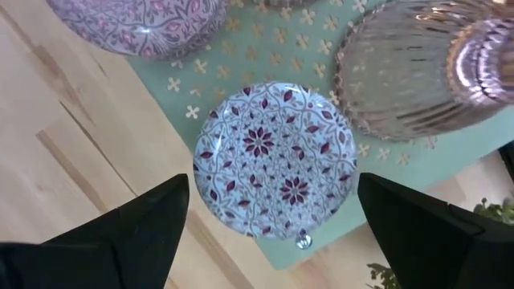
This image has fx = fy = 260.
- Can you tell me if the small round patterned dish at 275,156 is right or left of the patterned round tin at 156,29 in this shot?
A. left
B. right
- B. right
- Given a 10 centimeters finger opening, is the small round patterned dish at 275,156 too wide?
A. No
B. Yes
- A. No
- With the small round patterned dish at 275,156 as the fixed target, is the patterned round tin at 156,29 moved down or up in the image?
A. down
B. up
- A. down
